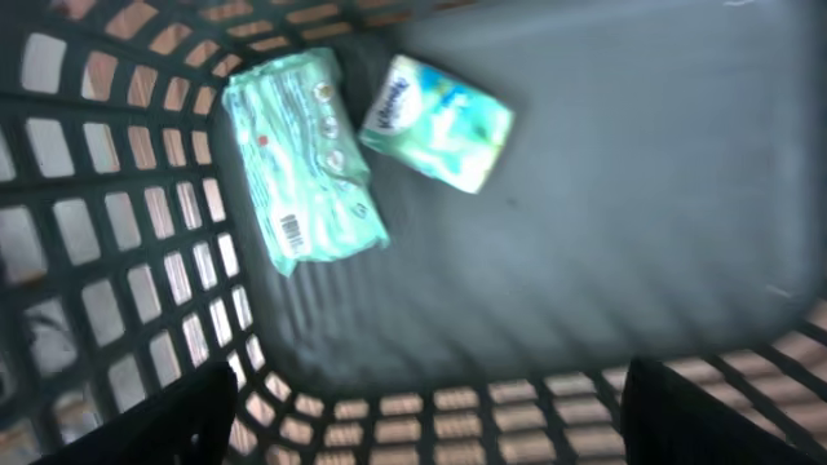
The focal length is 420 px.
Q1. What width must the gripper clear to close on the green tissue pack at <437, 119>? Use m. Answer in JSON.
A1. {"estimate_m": 0.075}

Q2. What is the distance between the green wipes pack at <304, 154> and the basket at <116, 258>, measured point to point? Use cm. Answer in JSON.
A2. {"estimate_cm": 10.7}

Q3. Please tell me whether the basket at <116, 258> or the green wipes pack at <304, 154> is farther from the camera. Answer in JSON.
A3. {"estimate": "green wipes pack"}

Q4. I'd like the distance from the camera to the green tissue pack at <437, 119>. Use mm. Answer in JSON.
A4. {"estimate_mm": 232}

